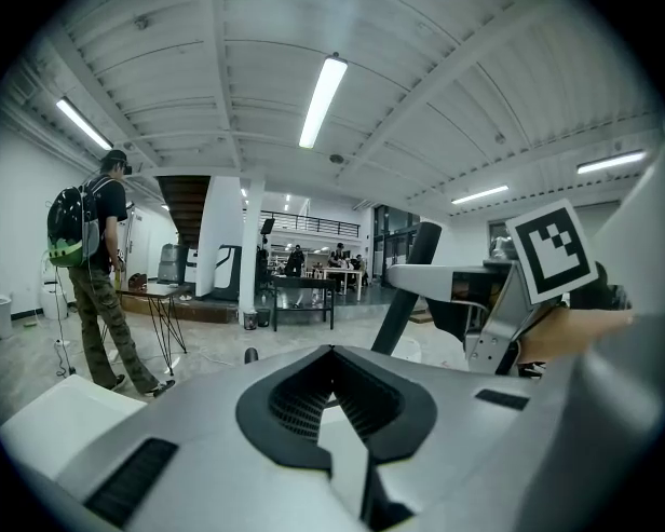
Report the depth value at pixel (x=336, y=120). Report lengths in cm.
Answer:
165.7 centimetres
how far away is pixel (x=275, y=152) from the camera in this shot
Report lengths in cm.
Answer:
230.7 centimetres
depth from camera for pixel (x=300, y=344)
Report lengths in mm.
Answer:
2085 millimetres
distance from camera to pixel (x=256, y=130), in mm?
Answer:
1759 millimetres
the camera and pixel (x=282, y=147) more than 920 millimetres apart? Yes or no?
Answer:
yes
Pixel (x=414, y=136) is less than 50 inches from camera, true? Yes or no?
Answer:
no
